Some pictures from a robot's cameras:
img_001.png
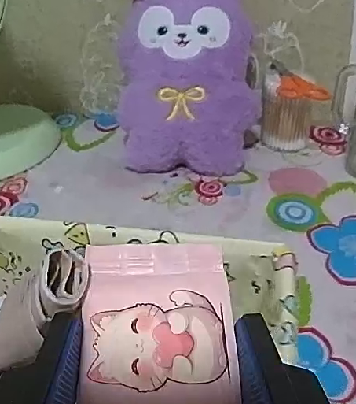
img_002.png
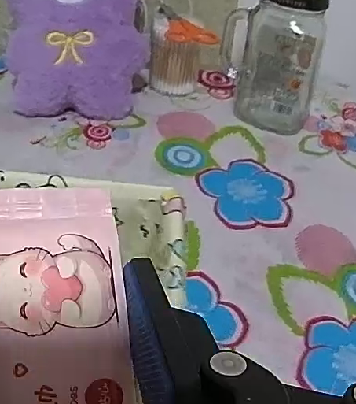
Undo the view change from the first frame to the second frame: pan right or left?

left

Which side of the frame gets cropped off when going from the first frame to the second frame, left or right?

left

